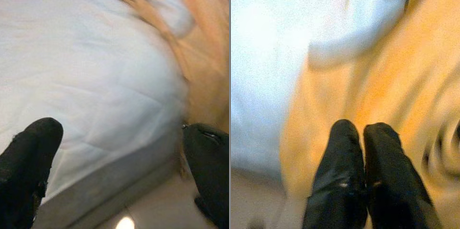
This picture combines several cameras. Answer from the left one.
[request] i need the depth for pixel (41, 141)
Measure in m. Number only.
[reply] 0.076
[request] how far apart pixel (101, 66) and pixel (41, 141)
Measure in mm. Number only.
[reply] 291
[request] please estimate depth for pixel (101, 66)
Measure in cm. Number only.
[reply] 35.0
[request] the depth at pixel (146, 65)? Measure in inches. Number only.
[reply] 13.9
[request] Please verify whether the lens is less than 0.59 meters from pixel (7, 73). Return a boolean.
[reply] true
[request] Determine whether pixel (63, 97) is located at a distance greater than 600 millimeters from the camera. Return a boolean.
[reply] false
